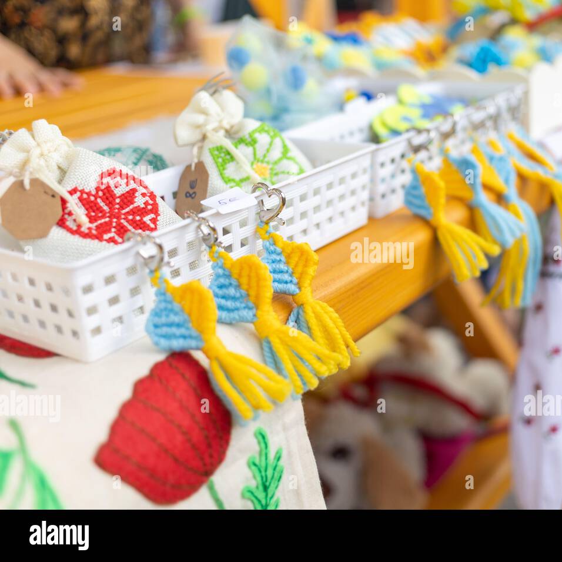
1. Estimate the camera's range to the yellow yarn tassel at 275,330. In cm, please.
Maybe 61.5 cm.
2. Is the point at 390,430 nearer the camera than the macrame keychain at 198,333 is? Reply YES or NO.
NO.
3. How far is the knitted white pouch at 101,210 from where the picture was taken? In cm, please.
That's 62.1 cm.
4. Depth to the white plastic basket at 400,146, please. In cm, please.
Around 80.0 cm.
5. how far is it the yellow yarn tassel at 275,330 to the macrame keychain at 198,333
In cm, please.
It comes to 4.7 cm.
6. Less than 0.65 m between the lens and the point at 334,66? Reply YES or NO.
NO.
